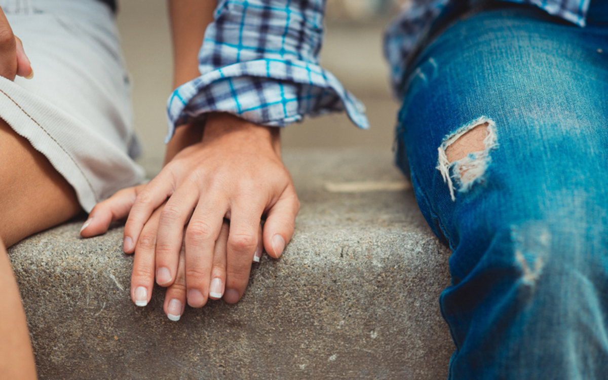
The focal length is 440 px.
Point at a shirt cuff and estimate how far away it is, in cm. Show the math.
Position in the image: (264, 93)
Edges: (171, 95), (351, 93)
Apparent size = sqrt((351 - 171)^2 + (95 - 93)^2) = 180 px
Physical size: about 14.5 cm
Depth = focal length * physical size / apparent size = 440 * 14.5 / 180 = 35.4 cm
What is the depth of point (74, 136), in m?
0.334
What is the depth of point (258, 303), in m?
0.313
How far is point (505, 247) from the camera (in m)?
0.230
